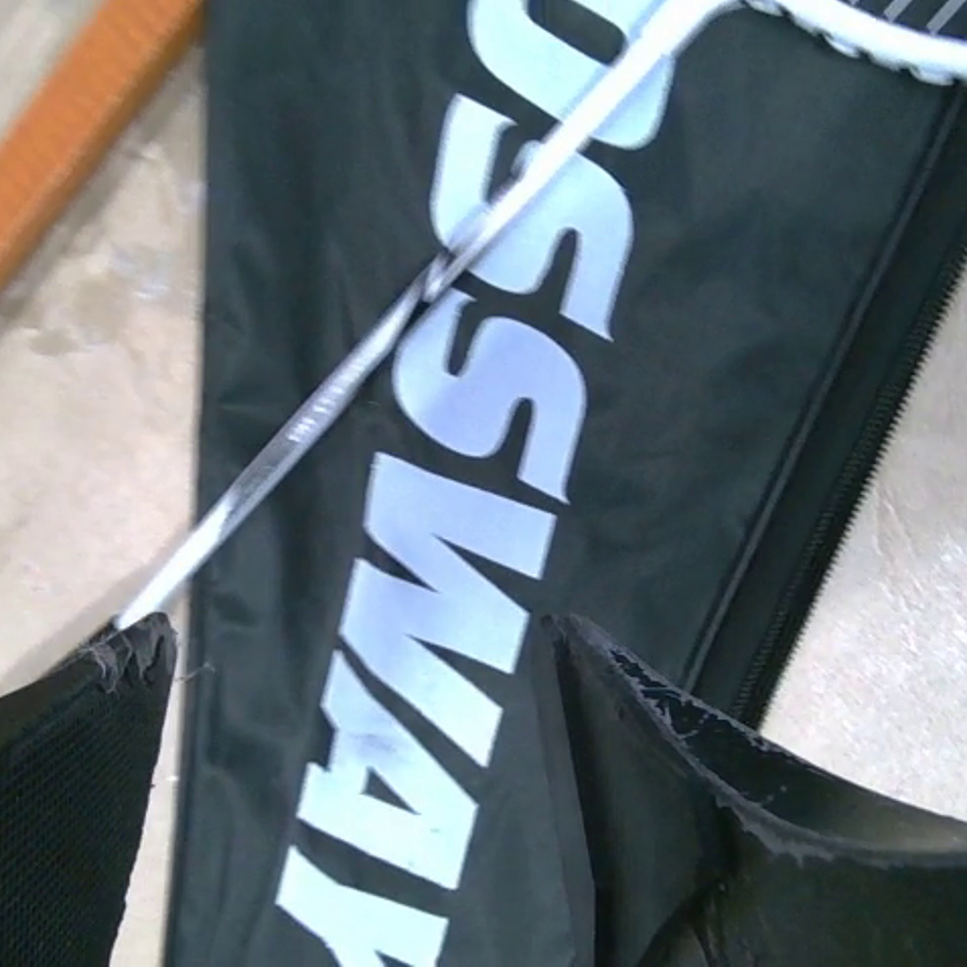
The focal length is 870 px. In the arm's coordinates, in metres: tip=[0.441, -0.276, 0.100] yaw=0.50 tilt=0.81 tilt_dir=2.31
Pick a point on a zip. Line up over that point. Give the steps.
Zip: pixel (844, 402)
Where the gripper would land: (458, 571)
Offset right in the picture ≈ 0.090 m
Offset up in the picture ≈ 0.042 m
Picture right, in the arm's axes = (cos(yaw), sin(yaw)) = (cos(0.50), sin(0.50)) = (0.878, 0.479)
Picture up, in the arm's axes = (-sin(yaw), cos(yaw)) = (-0.479, 0.878)
Move = offset right × picture right + offset up × picture up = 0.090 × (0.878, 0.479) + 0.042 × (-0.479, 0.878) = (0.059, 0.080) m
Goal = tip + move = (0.441, -0.276) + (0.059, 0.080) = (0.500, -0.196) m
Length of the move = √(0.059² + 0.080²) = 0.099 m
Already lined up (within 0.02 m)? 0.099 ≥ 0.02, so no
